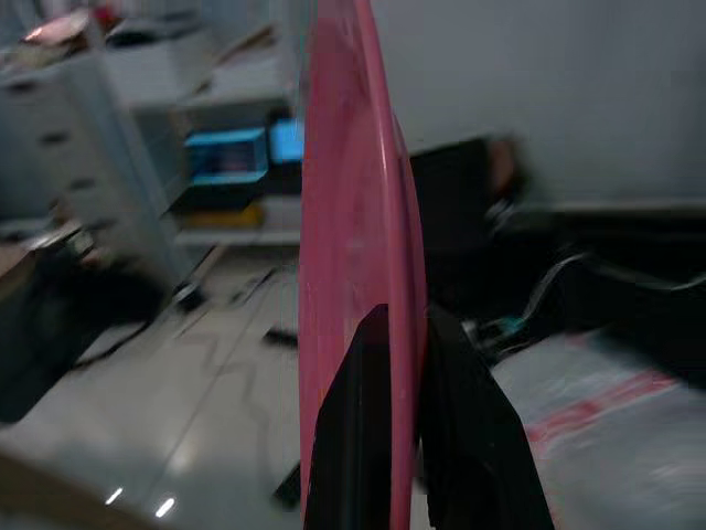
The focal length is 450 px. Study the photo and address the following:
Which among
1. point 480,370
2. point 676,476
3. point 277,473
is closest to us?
point 480,370

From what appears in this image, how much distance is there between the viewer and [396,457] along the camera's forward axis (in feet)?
0.209

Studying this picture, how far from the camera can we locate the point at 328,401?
0.073 m

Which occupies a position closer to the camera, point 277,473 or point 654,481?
point 654,481

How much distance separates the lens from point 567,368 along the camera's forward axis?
0.785 meters

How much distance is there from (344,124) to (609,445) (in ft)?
2.097

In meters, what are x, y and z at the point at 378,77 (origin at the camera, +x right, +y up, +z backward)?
(0.004, 0.031, -0.076)

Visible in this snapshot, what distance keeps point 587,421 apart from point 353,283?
0.660 m

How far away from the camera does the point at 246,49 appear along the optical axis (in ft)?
3.791

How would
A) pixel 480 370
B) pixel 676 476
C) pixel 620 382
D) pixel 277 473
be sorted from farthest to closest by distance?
pixel 277 473 → pixel 620 382 → pixel 676 476 → pixel 480 370

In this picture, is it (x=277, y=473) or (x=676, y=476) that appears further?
(x=277, y=473)

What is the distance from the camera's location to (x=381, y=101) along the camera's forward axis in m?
0.075

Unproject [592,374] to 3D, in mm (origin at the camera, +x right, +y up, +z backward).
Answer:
(412, -199, -761)

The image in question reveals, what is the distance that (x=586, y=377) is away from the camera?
0.760 meters

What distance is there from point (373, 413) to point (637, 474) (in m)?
0.649

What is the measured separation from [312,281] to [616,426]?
623mm

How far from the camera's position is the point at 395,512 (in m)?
0.061

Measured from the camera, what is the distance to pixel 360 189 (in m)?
0.163

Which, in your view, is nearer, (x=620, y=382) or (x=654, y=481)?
(x=654, y=481)

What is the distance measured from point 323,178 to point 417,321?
139 mm

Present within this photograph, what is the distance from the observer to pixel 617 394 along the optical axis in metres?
0.714

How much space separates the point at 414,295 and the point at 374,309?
19mm

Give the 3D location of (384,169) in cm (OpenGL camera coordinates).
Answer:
(0.5, 1.4, -7.2)
